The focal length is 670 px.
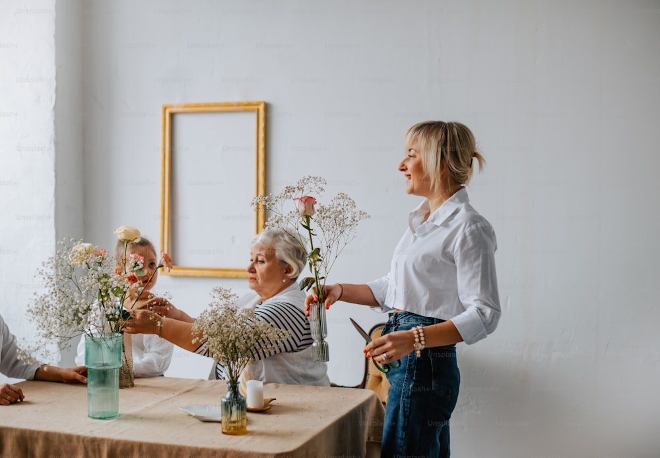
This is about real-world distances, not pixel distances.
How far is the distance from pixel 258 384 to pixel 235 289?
1809mm

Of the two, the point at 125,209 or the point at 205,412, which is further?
the point at 125,209

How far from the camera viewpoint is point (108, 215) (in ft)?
13.8

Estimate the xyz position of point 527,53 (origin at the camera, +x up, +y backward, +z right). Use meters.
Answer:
(0.90, -3.43, 1.02)

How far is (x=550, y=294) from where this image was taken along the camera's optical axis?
3404 mm

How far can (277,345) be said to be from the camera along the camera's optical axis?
257cm

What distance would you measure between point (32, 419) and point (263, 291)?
107 centimetres

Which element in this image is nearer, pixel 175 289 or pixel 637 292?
pixel 637 292

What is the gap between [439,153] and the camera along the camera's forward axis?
226cm

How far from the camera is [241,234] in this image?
3.89 meters

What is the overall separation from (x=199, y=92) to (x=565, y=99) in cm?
206

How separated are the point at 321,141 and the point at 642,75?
1.68m

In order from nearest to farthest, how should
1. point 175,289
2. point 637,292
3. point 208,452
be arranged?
1. point 208,452
2. point 637,292
3. point 175,289

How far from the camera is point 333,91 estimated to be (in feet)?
12.3

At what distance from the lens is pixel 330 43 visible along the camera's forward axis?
3742 millimetres

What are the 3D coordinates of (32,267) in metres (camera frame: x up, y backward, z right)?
(-0.24, -4.09, -1.82)

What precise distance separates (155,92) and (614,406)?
10.2 feet

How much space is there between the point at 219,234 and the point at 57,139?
1.16 metres

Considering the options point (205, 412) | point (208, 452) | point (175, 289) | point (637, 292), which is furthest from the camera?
point (175, 289)

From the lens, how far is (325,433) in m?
1.96

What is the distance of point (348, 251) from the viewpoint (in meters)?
3.70

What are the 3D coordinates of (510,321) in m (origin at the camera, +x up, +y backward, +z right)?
(-0.48, -3.45, 0.93)
